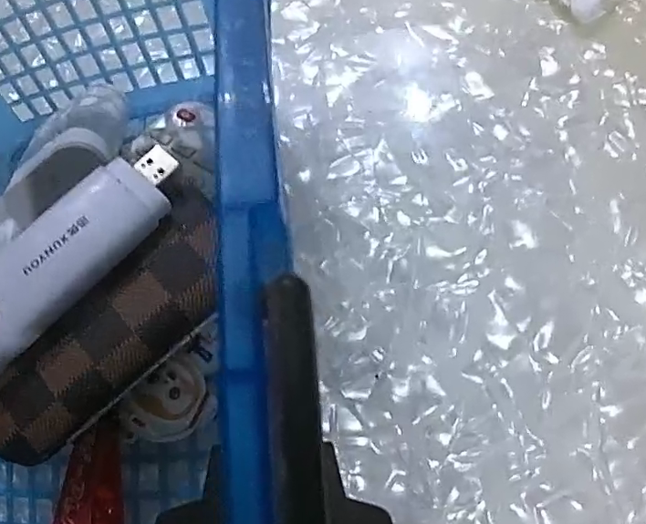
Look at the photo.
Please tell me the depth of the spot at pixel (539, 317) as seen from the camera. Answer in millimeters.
Looks like 211 millimeters.
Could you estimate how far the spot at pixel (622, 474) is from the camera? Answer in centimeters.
Roughly 18.5 centimeters from the viewpoint.
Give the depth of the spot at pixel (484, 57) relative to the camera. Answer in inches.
Depth: 10.3 inches.
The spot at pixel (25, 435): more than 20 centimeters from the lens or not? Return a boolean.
False
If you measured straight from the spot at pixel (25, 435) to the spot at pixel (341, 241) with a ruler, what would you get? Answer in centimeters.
Looks like 14.3 centimeters.
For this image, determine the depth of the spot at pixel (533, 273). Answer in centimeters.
Somewhere near 21.8 centimeters.
